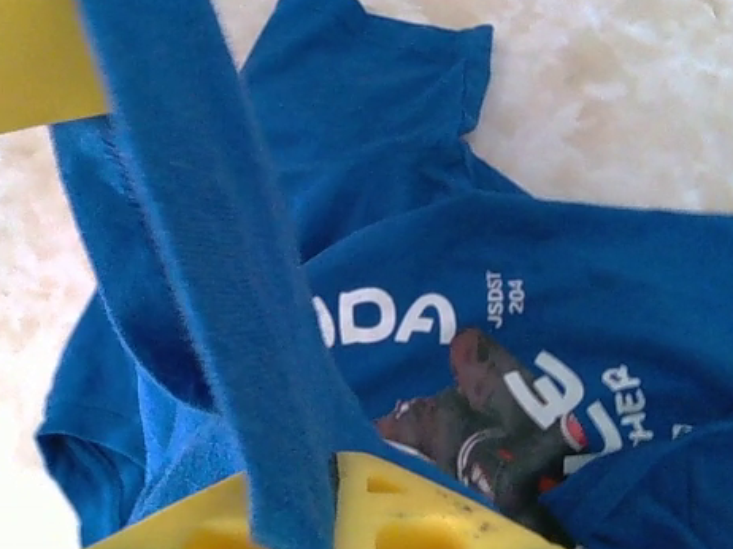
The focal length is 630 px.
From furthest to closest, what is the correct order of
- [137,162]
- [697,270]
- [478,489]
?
[697,270] > [478,489] > [137,162]

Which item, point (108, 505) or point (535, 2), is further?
point (535, 2)

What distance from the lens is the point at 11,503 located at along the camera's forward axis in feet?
0.957

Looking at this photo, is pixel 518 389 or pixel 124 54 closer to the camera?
pixel 124 54

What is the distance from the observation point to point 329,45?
399mm

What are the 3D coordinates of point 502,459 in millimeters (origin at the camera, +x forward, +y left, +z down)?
(285, -60, 82)

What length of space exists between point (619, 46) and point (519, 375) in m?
0.233

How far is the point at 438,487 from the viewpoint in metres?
0.081

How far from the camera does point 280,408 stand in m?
0.065

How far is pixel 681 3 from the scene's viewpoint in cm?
41.5

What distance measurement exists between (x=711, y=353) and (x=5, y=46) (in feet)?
1.030

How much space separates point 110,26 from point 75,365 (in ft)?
0.907

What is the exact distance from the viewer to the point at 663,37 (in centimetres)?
40.3

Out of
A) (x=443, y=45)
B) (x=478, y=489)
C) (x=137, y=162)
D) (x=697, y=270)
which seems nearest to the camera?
(x=137, y=162)

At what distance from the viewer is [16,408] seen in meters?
0.312

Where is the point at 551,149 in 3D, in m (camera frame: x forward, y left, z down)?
(0.369, -0.107, -0.073)

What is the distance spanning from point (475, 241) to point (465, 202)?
21mm

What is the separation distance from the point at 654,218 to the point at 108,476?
302 millimetres

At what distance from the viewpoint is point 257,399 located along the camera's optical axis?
6.2 cm

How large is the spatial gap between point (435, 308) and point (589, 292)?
0.076m

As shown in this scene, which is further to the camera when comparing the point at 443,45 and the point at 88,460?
the point at 443,45

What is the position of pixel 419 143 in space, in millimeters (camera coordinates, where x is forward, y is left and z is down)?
(348, -29, -73)

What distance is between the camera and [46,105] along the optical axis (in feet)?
0.248
